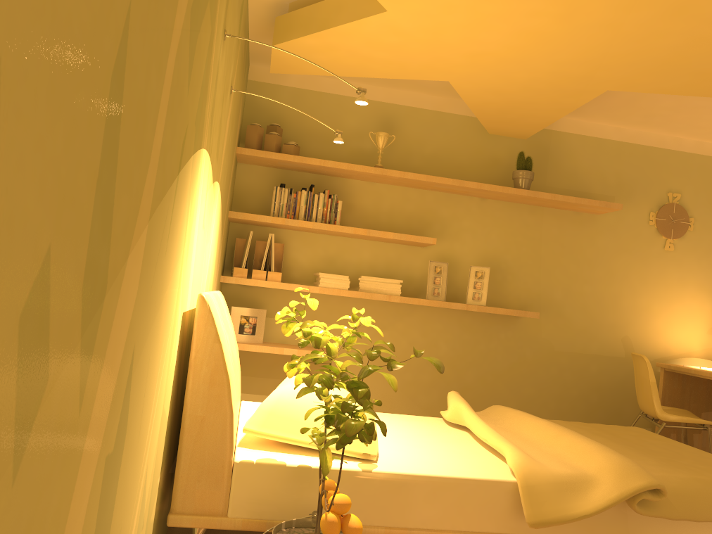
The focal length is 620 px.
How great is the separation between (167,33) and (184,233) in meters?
0.71

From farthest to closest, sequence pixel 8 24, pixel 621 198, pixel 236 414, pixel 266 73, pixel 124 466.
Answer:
pixel 621 198
pixel 266 73
pixel 236 414
pixel 124 466
pixel 8 24

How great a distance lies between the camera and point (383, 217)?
4.29m

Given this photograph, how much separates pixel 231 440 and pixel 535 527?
3.32ft

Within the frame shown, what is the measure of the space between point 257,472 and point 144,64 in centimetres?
138

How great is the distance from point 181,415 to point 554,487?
1.34 m

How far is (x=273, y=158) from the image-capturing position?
3.88 metres

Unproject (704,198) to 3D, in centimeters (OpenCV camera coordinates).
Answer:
(262, -51, 469)

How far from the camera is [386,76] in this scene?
11.2 feet

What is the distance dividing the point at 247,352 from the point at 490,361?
5.54 ft

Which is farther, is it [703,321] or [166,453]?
[703,321]

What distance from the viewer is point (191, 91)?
153 centimetres

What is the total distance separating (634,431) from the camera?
313 cm

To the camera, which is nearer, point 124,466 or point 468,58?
point 124,466

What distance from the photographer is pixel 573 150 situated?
4.53 m

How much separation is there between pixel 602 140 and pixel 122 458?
4.26 metres

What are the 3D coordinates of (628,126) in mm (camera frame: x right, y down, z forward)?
(1992, -1024, 4566)

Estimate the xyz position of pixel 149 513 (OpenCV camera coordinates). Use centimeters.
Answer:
(-57, 68, 171)

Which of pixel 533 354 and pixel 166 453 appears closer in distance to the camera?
pixel 166 453

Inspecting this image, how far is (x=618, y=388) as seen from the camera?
453 cm

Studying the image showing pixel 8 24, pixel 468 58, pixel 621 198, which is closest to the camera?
pixel 8 24

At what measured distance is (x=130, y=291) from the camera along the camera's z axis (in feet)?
3.51

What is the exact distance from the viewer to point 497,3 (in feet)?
8.12
